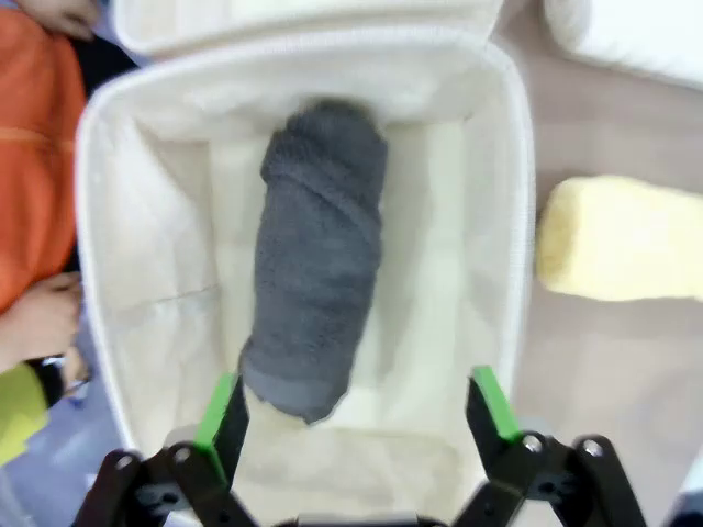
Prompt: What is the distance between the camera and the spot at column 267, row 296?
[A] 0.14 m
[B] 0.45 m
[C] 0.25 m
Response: C

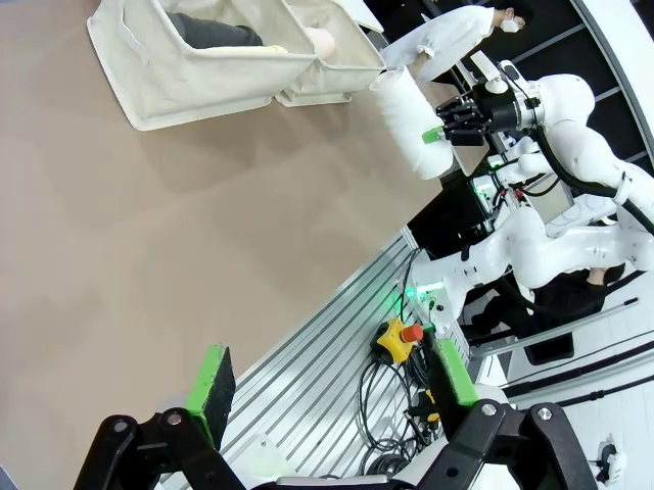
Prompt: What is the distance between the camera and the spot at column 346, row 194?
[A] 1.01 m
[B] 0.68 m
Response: B

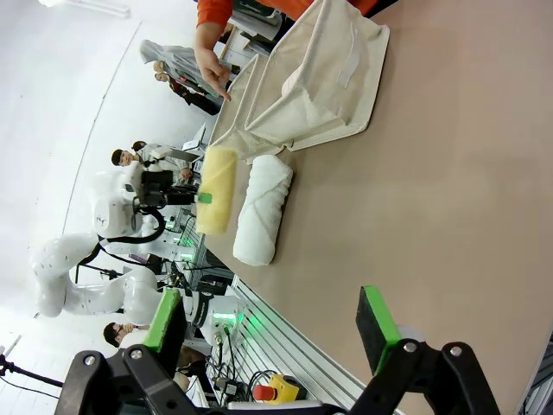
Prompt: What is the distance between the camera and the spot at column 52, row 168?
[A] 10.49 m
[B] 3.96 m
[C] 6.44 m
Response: B

